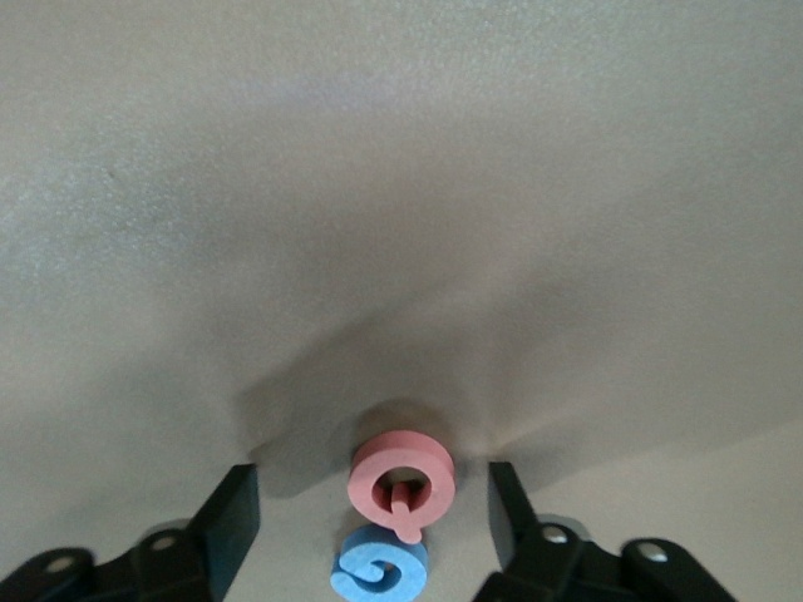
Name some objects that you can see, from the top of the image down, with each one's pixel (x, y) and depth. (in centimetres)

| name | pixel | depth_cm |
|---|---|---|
| pink foam letter | [404, 512] | 14.6 |
| blue foam number | [374, 565] | 15.6 |

